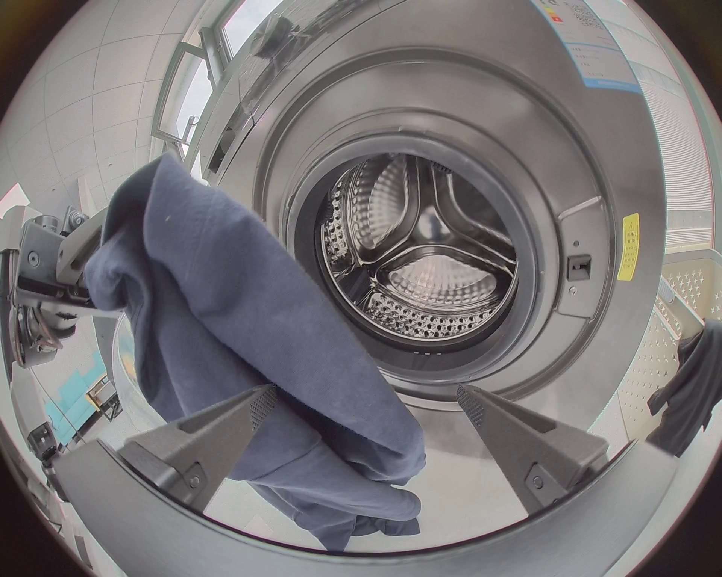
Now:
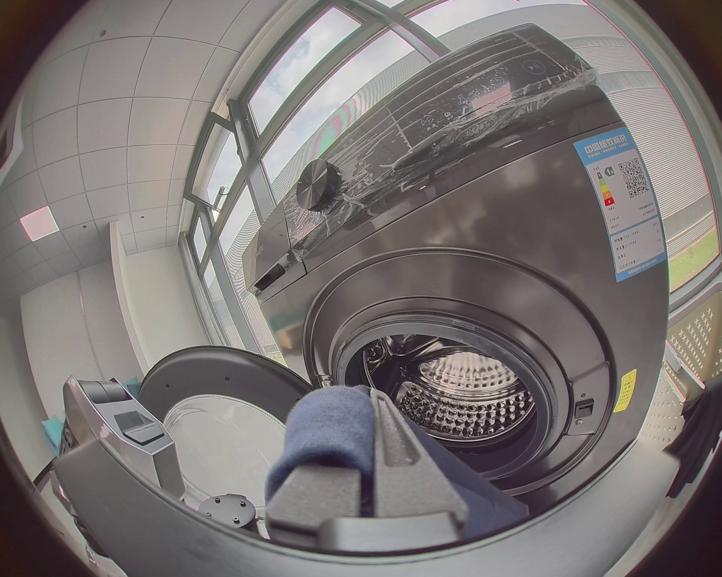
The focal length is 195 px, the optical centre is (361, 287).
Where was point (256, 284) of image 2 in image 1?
[210, 165]
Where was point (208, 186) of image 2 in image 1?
[178, 119]
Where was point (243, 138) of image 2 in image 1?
[215, 62]
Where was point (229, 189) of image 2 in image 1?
[199, 117]
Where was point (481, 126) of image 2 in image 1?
out of view
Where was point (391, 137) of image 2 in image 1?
out of view
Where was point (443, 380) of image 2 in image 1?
[414, 288]
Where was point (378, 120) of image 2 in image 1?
out of view
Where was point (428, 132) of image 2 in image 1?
out of view
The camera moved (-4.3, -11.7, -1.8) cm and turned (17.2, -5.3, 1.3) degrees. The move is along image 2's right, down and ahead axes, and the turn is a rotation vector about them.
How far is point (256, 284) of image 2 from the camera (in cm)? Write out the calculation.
Match in image 1: (210, 165)
Lens distortion: too large to triangulate
Estimated depth ≈ 35.2 cm
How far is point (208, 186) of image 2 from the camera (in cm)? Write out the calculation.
Match in image 1: (178, 119)
Lens distortion: too large to triangulate
Estimated depth ≈ 208.9 cm
